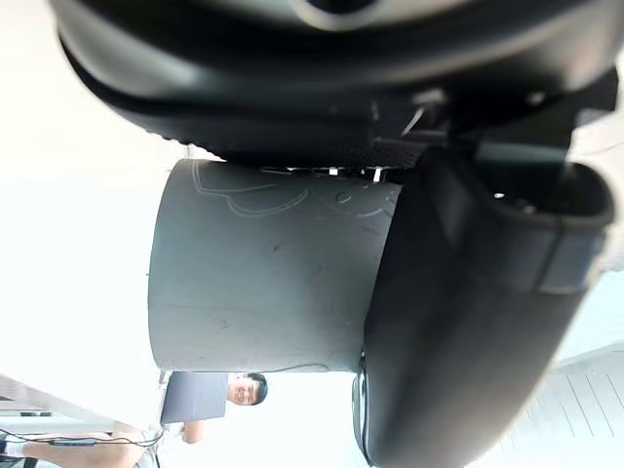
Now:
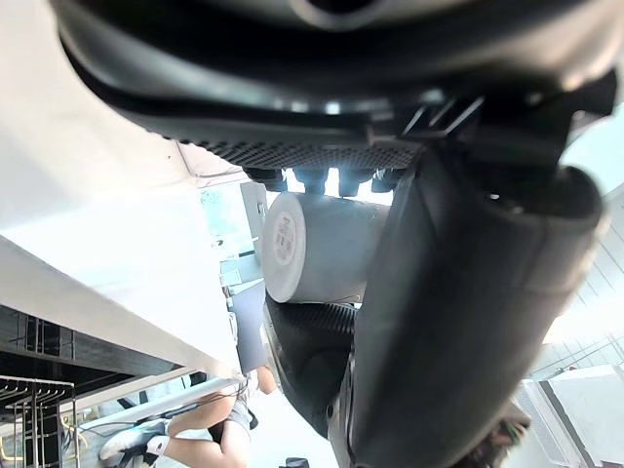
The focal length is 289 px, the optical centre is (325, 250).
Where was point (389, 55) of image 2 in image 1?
on the gripper
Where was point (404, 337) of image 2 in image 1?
on the gripper
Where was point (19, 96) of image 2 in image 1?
out of view
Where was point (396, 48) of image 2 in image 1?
on the gripper
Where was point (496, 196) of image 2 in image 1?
on the gripper
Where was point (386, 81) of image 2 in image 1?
on the gripper
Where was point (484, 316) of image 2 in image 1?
on the gripper
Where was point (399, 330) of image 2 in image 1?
on the gripper
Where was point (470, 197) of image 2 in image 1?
on the gripper
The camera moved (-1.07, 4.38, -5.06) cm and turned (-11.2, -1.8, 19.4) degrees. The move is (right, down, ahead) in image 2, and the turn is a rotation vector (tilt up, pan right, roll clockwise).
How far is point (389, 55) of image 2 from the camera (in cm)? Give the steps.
In image 1: it moves with the camera, so can't triangulate
Estimated depth ≈ 3.9 cm
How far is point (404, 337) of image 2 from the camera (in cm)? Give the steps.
In image 1: it moves with the camera, so can't triangulate
Estimated depth ≈ 6.1 cm
